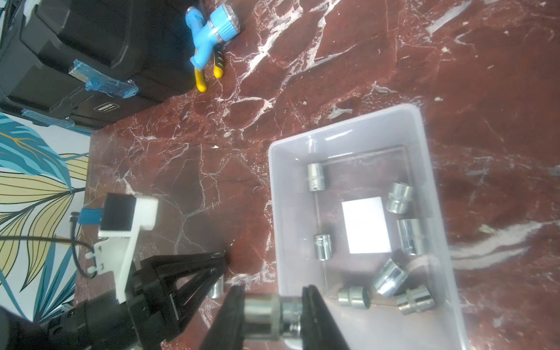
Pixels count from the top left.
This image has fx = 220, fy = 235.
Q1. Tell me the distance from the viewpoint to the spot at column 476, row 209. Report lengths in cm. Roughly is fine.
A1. From the viewpoint of this photo, the spot at column 476, row 209 is 18 centimeters away.

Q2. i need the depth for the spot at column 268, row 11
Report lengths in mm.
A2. The spot at column 268, row 11 appears at a camera distance of 298 millimeters.

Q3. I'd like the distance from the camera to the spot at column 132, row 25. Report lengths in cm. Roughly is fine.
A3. The camera sees the spot at column 132, row 25 at a depth of 26 centimeters.

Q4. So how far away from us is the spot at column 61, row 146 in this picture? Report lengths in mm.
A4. Seen from the camera, the spot at column 61, row 146 lies at a depth of 567 millimeters.

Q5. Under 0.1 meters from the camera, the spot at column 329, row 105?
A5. Nope

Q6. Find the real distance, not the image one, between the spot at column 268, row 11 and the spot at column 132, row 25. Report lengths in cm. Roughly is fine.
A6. The 3D distance between the spot at column 268, row 11 and the spot at column 132, row 25 comes to 17 centimeters.

